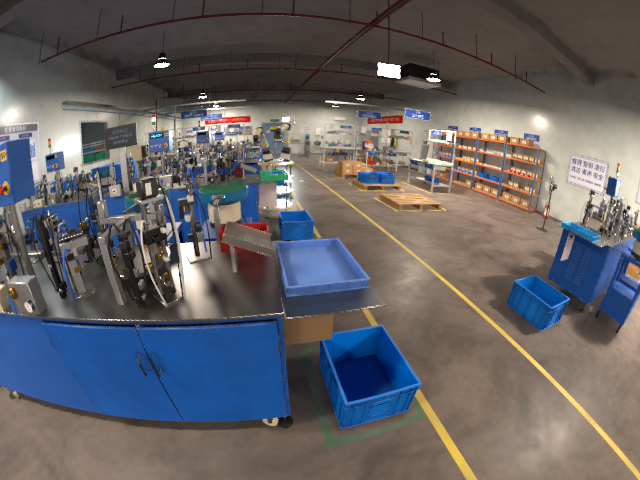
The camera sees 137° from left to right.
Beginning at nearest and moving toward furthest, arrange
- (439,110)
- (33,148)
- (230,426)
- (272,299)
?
(272,299) < (230,426) < (33,148) < (439,110)

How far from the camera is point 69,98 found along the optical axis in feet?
12.280

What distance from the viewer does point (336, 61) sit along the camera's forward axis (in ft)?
24.176

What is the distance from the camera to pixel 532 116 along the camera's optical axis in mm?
5377

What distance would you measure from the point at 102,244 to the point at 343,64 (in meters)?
9.000

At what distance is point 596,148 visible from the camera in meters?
3.637

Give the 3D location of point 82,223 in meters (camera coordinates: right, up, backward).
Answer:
(-1.216, 0.084, -0.992)

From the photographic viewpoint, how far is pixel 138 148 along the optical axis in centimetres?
748.4

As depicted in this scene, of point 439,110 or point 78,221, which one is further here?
point 439,110

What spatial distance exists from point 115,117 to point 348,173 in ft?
26.351

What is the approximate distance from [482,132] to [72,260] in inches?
398.59

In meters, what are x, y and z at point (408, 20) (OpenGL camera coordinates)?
(1.823, 4.522, -4.008)

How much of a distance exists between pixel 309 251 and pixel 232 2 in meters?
5.126

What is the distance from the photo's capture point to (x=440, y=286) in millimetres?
2496

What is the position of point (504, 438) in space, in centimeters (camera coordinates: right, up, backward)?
(102.7, -110.5, -94.6)

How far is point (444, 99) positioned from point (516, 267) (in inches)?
354.97

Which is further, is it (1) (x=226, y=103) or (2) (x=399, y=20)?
(1) (x=226, y=103)

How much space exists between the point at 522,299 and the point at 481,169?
7.549 m

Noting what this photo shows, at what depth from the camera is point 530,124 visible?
18.113ft

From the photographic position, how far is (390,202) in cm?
539.7

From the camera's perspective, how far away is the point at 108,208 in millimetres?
2616

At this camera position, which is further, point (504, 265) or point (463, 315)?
point (504, 265)

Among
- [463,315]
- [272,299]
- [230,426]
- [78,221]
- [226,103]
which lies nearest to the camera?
[272,299]
